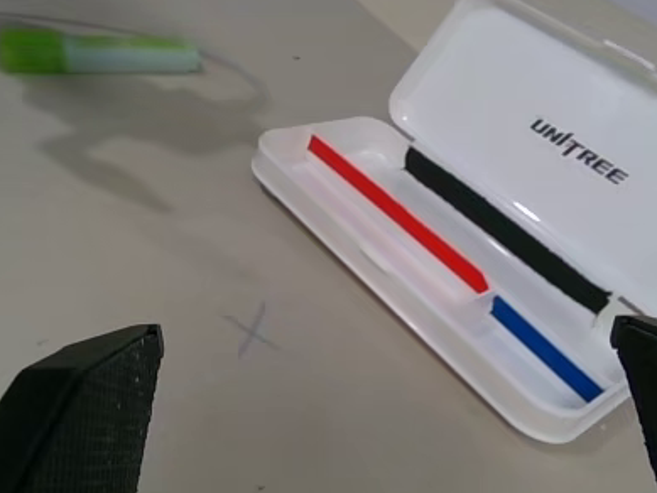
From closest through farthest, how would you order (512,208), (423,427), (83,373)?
(83,373) → (423,427) → (512,208)

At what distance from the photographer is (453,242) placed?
32.9 cm

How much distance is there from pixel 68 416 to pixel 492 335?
0.778ft

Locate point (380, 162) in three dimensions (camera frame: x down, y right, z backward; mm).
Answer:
(-46, 30, -378)

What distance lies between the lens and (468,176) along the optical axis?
0.350m

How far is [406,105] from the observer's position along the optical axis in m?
0.377

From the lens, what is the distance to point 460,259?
0.298m

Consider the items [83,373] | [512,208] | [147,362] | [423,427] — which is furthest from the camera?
[512,208]

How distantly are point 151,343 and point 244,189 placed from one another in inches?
10.02

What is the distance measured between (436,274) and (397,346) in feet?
0.122

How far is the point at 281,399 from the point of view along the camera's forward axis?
0.248 meters

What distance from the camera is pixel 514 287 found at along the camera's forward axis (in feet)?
1.021

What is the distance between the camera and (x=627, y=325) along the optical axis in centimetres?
9.9

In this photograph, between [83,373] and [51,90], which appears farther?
[51,90]

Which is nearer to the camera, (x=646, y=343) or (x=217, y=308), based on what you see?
(x=646, y=343)

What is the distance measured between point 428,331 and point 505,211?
97mm

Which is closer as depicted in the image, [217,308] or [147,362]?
[147,362]

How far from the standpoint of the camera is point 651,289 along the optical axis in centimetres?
28.9

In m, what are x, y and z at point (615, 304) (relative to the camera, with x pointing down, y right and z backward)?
(0.027, 0.130, -0.299)

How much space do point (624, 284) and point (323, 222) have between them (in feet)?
0.453

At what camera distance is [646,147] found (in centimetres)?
30.5

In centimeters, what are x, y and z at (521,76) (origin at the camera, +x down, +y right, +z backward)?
(-8.7, 9.9, -34.5)

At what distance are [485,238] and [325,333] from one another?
109 millimetres
